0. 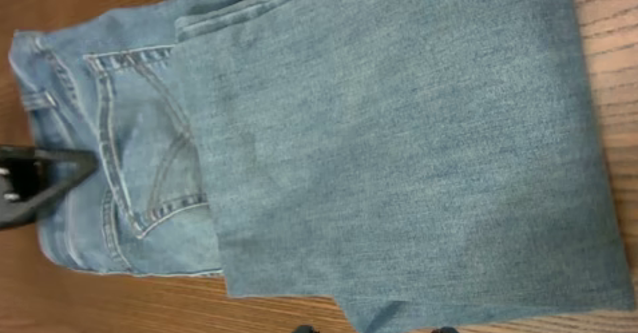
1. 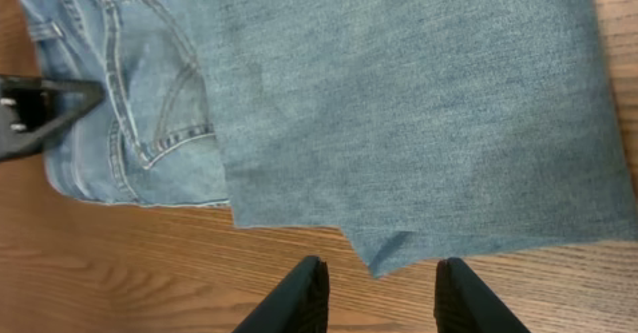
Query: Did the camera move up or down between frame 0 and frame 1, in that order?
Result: down
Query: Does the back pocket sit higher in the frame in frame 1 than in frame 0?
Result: yes
